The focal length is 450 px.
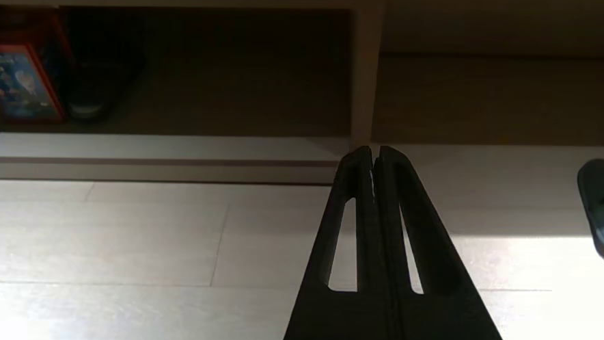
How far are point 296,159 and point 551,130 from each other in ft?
2.113

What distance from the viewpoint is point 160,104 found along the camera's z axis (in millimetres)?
1070

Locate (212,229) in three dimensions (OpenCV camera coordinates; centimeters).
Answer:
(-17.8, 12.0, 91.3)

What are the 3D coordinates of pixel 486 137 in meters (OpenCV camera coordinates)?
(0.447, -0.080, 1.052)

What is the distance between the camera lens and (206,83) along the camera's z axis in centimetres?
111.7

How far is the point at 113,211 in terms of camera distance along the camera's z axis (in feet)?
3.147

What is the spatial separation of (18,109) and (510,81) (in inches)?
47.59

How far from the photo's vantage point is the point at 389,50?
1.274m

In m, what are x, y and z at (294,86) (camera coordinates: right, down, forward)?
(-0.015, -0.203, 1.095)

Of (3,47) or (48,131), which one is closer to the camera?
(3,47)

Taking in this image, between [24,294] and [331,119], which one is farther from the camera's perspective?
[331,119]

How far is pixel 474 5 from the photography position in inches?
46.03

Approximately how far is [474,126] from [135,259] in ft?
2.698

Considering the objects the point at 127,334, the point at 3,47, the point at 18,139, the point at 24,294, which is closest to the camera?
the point at 127,334

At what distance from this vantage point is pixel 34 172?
1005mm

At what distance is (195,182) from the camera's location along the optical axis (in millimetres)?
995

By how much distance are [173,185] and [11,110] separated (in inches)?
15.44

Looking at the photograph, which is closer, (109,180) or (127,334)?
(127,334)

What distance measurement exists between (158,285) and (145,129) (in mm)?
359

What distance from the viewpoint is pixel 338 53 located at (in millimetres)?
1150

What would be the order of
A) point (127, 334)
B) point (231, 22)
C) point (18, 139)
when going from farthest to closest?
point (231, 22)
point (18, 139)
point (127, 334)

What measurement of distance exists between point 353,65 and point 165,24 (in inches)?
27.42

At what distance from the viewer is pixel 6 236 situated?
0.927 m
